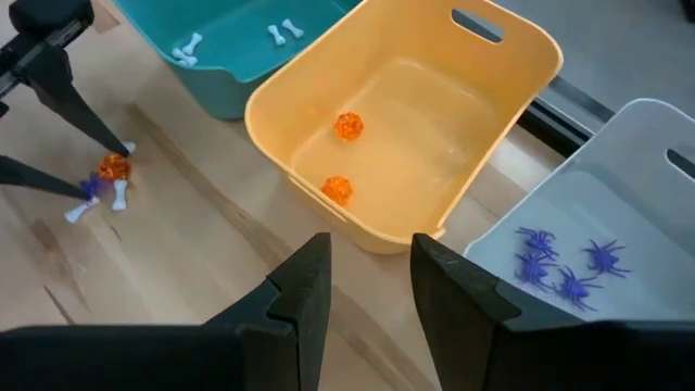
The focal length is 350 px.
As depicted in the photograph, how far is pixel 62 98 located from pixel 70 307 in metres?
0.14

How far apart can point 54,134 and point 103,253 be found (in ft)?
0.41

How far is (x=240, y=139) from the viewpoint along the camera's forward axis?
29.9 centimetres

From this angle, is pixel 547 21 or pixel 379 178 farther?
pixel 547 21

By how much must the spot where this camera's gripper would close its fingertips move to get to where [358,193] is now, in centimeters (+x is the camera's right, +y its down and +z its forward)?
(0.1, -1.8, 16.7)

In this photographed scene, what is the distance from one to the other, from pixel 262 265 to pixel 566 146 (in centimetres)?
26.3

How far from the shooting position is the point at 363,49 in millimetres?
289

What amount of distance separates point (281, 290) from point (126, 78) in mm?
341

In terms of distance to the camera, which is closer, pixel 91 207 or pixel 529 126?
pixel 91 207

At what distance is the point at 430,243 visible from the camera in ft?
0.32

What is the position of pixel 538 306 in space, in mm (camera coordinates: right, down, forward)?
(36, 21, 64)

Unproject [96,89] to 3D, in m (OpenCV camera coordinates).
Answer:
(-0.225, -0.094, 0.318)

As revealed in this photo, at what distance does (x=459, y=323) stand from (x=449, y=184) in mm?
218

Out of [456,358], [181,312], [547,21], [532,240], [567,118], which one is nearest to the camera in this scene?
[456,358]

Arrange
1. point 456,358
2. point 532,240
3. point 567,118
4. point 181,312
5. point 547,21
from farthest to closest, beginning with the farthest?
point 547,21 → point 567,118 → point 532,240 → point 181,312 → point 456,358

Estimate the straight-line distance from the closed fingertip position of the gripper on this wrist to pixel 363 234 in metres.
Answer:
0.09

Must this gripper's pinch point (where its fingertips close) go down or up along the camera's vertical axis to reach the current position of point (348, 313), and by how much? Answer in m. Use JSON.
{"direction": "down", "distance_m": 0.064}

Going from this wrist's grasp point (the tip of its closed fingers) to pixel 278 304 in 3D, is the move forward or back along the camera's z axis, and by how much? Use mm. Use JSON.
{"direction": "back", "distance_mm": 45}

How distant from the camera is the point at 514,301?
66 millimetres

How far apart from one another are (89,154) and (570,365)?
1.135ft

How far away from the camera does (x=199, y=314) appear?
0.24 m

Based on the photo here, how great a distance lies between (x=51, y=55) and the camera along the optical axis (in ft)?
0.74

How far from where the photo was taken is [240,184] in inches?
11.09

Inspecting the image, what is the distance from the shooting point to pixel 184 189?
0.912ft

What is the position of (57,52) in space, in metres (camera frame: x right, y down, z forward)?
(-0.187, -0.091, 0.228)

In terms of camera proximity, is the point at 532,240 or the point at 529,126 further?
the point at 529,126

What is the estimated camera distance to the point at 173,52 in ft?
1.08
